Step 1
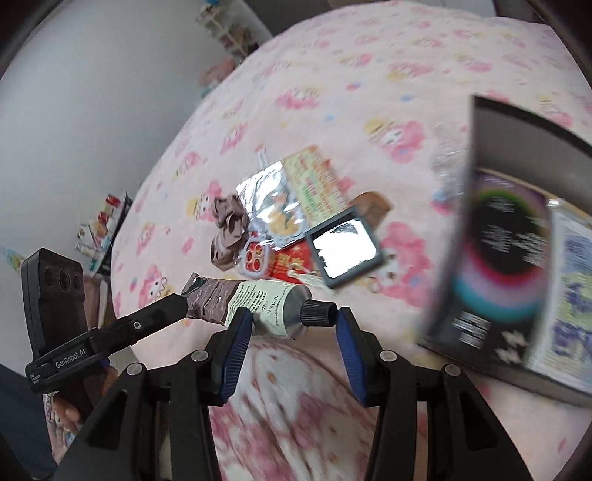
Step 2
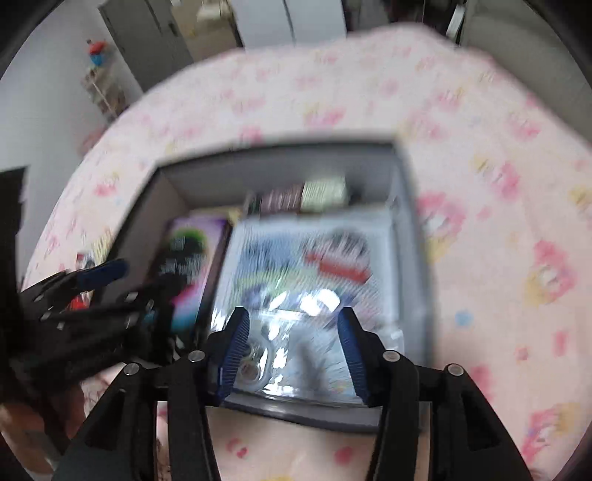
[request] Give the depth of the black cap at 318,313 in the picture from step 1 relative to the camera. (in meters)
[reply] 0.112 m.
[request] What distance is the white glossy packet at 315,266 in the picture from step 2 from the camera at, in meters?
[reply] 0.208 m.
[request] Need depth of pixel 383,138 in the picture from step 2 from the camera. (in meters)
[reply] 0.192 m.
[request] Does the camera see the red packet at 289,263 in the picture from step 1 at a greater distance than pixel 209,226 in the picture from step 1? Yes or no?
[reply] No.
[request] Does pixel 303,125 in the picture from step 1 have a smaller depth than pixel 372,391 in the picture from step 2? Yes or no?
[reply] No.
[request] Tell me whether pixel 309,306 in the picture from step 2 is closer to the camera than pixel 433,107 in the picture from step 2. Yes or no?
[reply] Yes.
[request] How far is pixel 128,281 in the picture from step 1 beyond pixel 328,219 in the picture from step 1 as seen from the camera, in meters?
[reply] 0.152 m.
